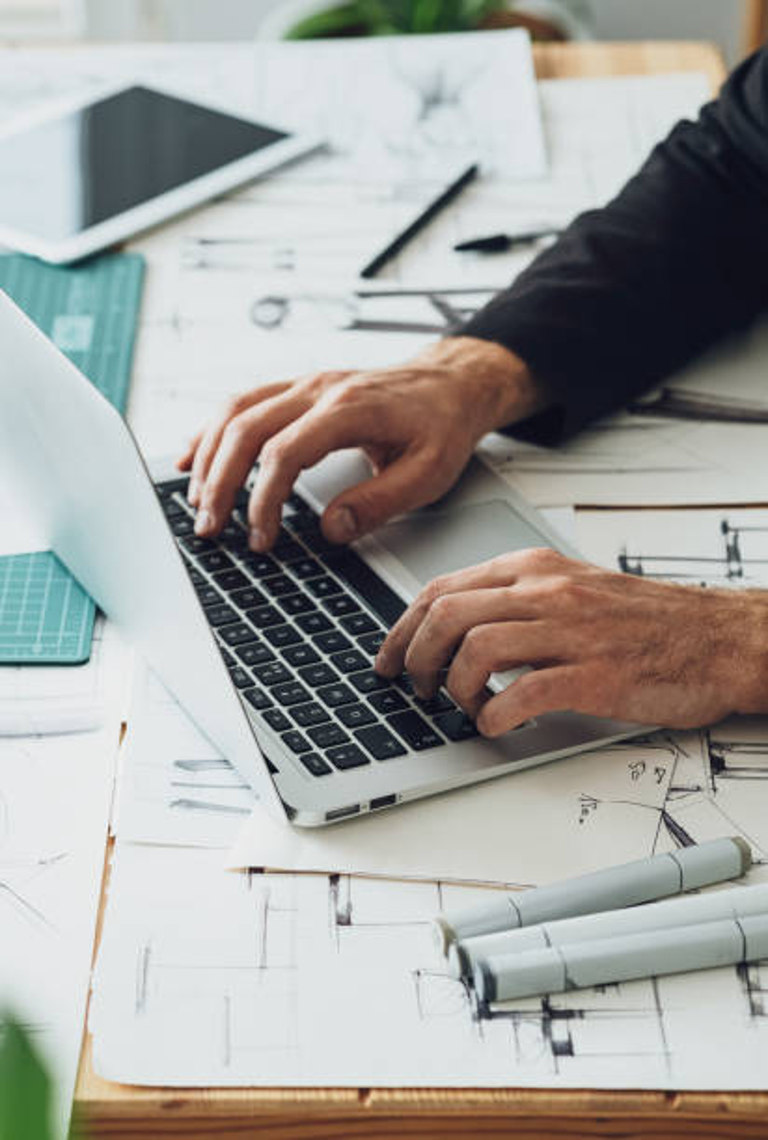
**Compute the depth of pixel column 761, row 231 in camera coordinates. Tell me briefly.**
Approximately 5.1 ft.

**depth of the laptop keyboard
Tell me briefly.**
It's about 4.0 ft away.

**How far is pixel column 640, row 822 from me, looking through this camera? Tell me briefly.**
Approximately 3.7 ft.

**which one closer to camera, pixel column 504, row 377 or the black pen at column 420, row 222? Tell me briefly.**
Should be pixel column 504, row 377.

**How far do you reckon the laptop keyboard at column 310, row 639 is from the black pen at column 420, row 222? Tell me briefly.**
~1.7 ft

